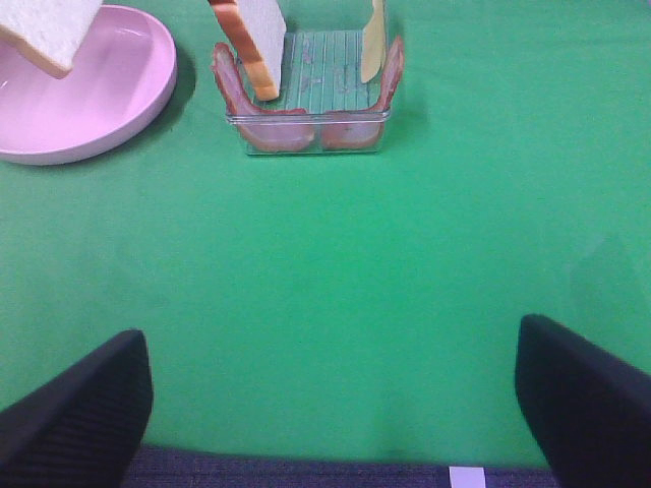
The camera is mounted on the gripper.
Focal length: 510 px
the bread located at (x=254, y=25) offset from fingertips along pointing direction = 36 cm
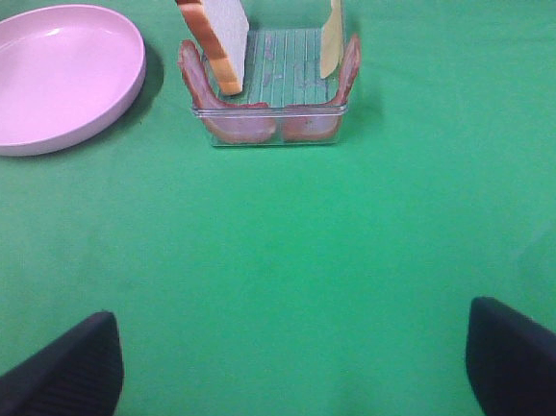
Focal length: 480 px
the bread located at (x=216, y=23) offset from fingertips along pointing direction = 36 cm
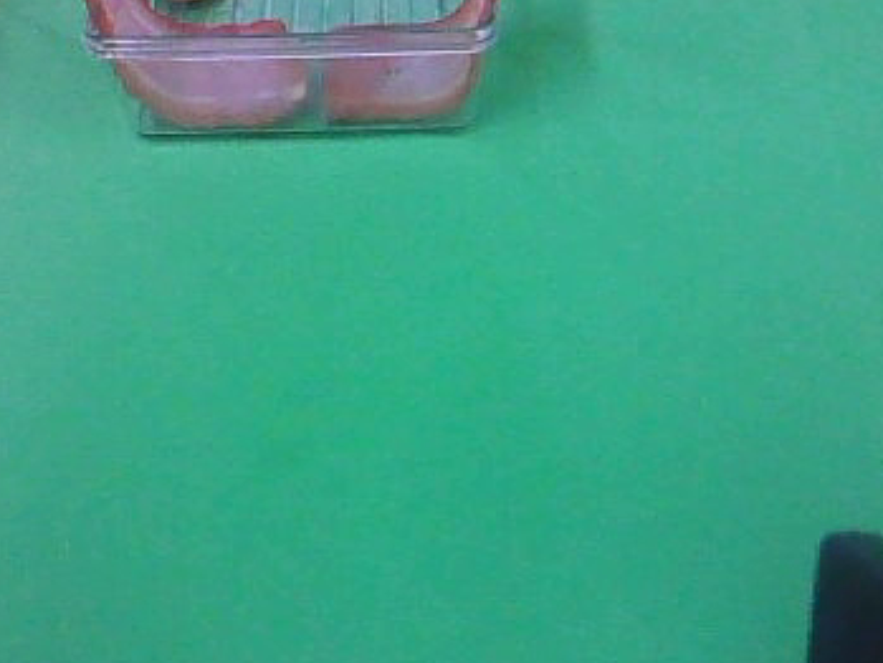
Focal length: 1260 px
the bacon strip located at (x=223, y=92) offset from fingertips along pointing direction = 32 cm
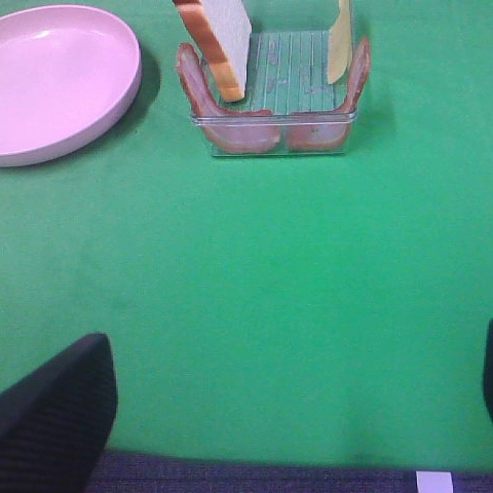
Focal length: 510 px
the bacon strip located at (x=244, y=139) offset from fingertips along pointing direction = 32 cm
